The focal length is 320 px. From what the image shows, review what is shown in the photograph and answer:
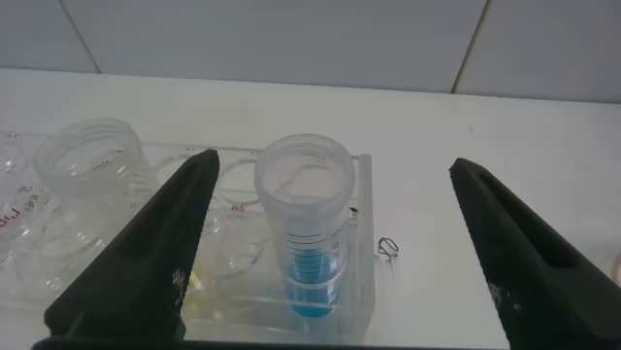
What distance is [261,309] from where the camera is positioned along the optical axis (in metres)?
0.18

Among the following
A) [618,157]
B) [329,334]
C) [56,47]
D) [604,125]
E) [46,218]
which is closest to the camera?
[329,334]

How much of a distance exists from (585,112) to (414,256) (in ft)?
0.86

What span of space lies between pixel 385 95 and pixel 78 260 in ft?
0.97

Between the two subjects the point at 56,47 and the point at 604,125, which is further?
the point at 56,47

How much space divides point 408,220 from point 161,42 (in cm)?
29.7

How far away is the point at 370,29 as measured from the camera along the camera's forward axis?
0.966 ft

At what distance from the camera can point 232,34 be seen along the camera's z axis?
0.31 meters

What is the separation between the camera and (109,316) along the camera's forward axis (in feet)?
0.20

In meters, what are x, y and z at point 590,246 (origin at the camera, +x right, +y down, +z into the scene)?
(0.194, 0.047, 0.214)

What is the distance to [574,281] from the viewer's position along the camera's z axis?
71 mm

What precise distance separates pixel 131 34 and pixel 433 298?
36.2 centimetres

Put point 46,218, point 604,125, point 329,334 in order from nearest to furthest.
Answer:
point 329,334, point 46,218, point 604,125

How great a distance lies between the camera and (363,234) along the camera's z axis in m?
0.22

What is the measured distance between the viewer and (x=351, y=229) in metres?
0.22

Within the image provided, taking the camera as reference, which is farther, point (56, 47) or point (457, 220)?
point (56, 47)

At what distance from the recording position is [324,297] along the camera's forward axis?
151 mm

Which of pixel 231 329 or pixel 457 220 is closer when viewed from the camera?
pixel 231 329

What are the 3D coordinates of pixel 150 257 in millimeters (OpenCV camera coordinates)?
(-38, 19, 75)

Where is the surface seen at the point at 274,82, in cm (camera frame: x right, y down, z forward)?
(-3.8, -10.6, 34.6)

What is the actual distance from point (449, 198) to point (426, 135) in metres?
0.07

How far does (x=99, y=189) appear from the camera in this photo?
0.700ft

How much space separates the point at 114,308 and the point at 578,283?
10.0 centimetres
